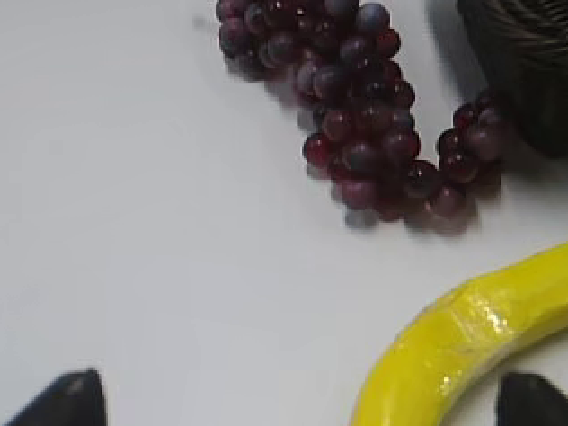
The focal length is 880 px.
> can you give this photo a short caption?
grapes and a banana on a white surface
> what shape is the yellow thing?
it's long and curved, like an arc.
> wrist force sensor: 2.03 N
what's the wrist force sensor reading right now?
the wrist force sensor reads 2.03 N.
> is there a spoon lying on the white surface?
no, there's no spoon in view.
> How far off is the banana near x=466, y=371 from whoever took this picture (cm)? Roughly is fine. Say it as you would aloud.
thirty-seven centimetres
